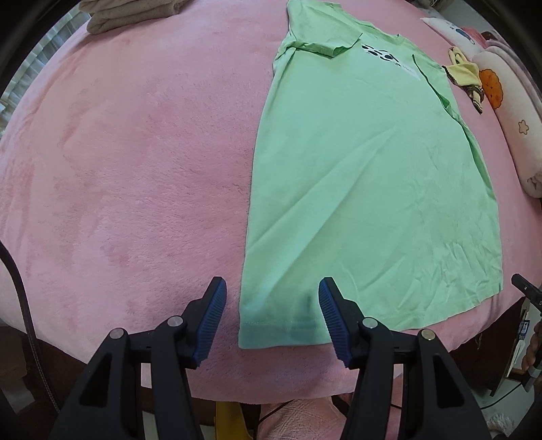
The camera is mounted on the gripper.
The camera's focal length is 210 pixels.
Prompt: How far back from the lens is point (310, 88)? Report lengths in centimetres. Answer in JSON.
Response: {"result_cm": 18.0}

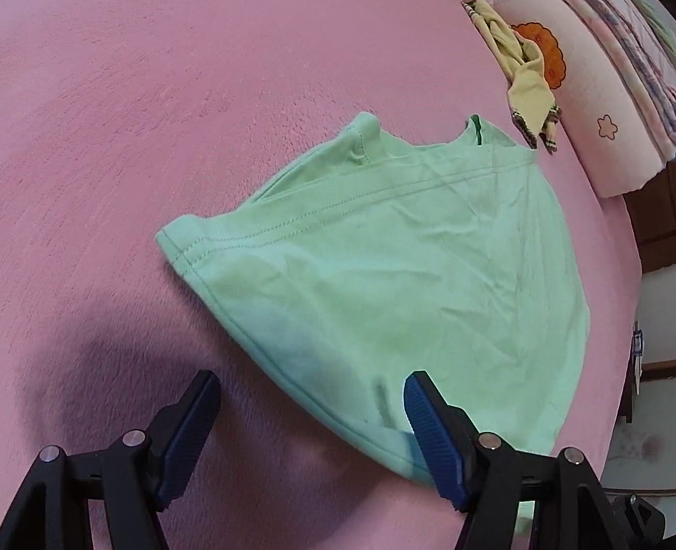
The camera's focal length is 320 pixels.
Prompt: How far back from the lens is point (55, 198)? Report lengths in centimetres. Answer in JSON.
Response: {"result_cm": 8.3}

